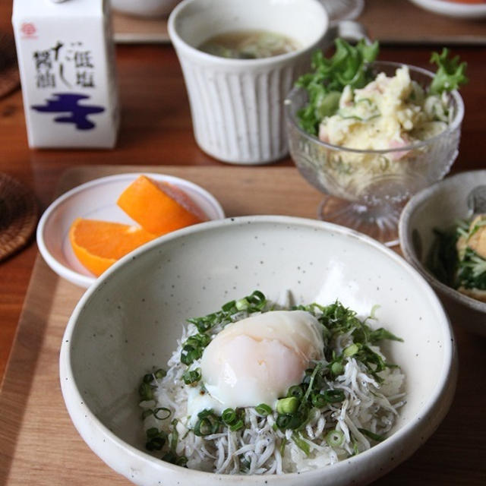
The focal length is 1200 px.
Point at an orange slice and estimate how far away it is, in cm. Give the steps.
Position in the image: (159, 206)
Edge pixels: (120, 194), (206, 219)
Apparent size = √((206 − 120)² + (219 − 194)²) = 90 px
Physical size ≈ 4.8 cm
Distance = focal length × physical size / apparent size = 1200 × 4.8 / 90 = 64.0 cm
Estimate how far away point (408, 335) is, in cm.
54.7
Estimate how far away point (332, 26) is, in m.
0.744
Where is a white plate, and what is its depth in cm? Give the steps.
Position in the image: (104, 209)
Edge pixels: (37, 243), (190, 182)
Apparent size = √((190 − 37)² + (243 − 182)²) = 165 px
Physical size ≈ 9.4 cm
Distance = focal length × physical size / apparent size = 1200 × 9.4 / 165 = 68.4 cm
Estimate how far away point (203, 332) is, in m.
0.556
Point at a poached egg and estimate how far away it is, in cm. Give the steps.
Position in the image: (258, 359)
Edge pixels: (188, 403), (319, 323)
Apparent size = √((319 − 188)² + (403 − 323)²) = 153 px
Physical size ≈ 6.7 cm
Distance = focal length × physical size / apparent size = 1200 × 6.7 / 153 = 52.5 cm
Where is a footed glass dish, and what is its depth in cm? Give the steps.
Position in the image: (372, 171)
Edge pixels: (307, 180), (457, 148)
Apparent size = √((457 − 307)² + (180 − 148)²) = 153 px
Physical size ≈ 8.4 cm
Distance = focal length × physical size / apparent size = 1200 × 8.4 / 153 = 65.9 cm
